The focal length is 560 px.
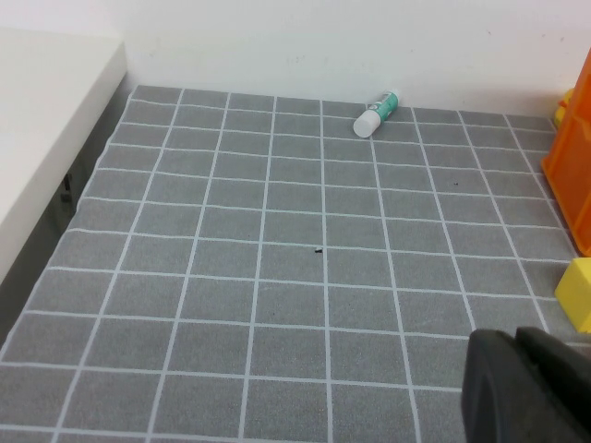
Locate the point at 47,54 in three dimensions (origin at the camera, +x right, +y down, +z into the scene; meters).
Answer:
(-0.219, -0.161, 0.507)

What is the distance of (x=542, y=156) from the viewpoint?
1.723ft

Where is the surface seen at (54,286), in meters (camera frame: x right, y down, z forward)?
(-0.147, 0.033, 0.350)

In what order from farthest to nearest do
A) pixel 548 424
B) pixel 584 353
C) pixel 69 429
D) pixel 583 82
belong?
pixel 583 82
pixel 584 353
pixel 69 429
pixel 548 424

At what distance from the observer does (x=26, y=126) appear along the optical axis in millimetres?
421

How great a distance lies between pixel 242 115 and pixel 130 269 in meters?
0.22

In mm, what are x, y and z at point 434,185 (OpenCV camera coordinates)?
(119, -41, 472)

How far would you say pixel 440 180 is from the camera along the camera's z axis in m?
0.48

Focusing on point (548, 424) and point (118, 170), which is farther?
point (118, 170)

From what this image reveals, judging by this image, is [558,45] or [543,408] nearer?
[543,408]

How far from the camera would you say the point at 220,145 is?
19.22 inches

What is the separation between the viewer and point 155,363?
12.39 inches

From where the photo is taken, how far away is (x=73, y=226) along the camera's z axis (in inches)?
15.45

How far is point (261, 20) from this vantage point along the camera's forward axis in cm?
51.7

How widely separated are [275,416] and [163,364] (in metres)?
0.07

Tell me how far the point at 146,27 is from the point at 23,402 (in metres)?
0.36

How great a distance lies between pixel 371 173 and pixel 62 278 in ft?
0.85

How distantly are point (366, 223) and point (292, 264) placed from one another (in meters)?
0.07

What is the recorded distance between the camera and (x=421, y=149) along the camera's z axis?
0.52m

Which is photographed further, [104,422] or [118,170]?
[118,170]

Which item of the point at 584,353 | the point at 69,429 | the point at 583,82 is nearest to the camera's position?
the point at 69,429

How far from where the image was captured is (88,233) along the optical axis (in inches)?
15.33

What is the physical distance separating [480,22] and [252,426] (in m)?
0.42
